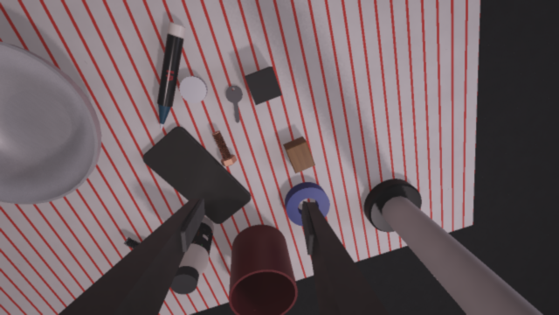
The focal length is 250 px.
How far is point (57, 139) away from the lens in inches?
12.29

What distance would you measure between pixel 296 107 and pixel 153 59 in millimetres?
185

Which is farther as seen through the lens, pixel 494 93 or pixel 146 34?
pixel 494 93

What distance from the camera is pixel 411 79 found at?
0.349 metres

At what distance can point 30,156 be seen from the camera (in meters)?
0.313

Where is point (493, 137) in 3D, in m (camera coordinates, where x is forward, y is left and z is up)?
(1.150, -0.981, 0.090)

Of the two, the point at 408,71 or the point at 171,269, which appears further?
the point at 408,71

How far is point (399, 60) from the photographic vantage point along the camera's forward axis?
338 mm

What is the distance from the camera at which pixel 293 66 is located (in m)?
0.323

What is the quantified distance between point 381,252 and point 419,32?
14.04 inches

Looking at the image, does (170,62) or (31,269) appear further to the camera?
(31,269)

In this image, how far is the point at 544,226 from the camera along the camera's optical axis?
1396mm

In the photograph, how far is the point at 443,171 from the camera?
41.0 cm

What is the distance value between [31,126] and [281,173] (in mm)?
317

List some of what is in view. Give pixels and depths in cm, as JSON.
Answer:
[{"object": "marker", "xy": [169, 70], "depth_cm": 28.9}, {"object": "bolt", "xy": [224, 150], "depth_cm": 33.4}, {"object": "bottle", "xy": [194, 260], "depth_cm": 30.5}, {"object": "phone", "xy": [196, 174], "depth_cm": 34.8}, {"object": "key", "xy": [234, 99], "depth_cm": 32.4}, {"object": "block", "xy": [263, 85], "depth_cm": 29.3}]

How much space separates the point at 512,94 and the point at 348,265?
4.703 ft

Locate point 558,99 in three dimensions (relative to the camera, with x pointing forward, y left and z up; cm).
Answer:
(112.4, -124.8, 26.0)

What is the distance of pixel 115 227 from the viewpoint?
1.207ft
